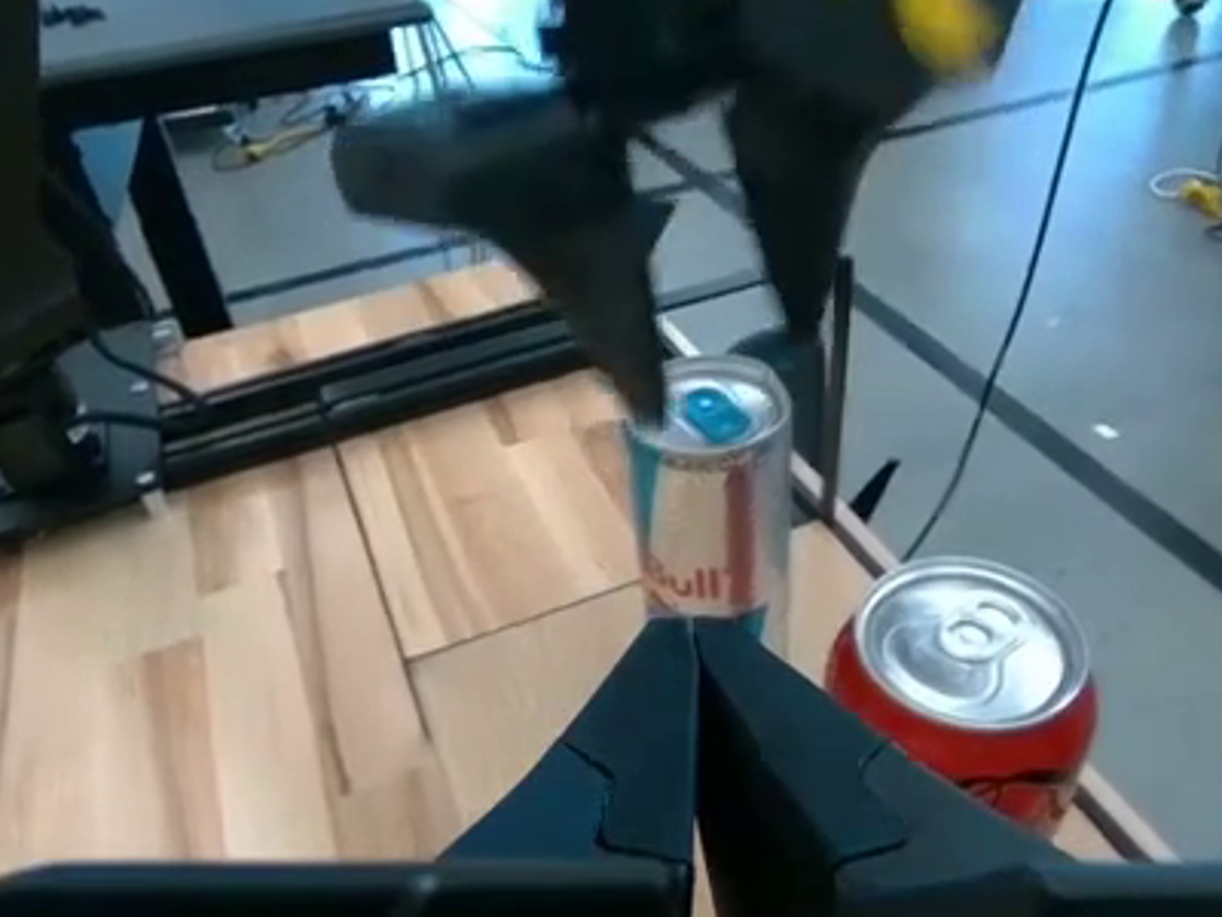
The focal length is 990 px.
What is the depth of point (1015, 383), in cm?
204.4
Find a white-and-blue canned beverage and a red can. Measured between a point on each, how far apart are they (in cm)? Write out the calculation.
White-and-blue canned beverage: at (707, 460), depth ≈ 29.1 cm
Red can: at (957, 667), depth ≈ 23.4 cm
Gap across the image ≈ 7.4 cm
Depth gap = 29.1 - 23.4 = 5.7 cm
Distance = √(gap across the image² + depth gap²) = √(7.4² + 5.7²) = 9.3 cm
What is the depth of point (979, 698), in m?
0.228
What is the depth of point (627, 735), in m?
0.075
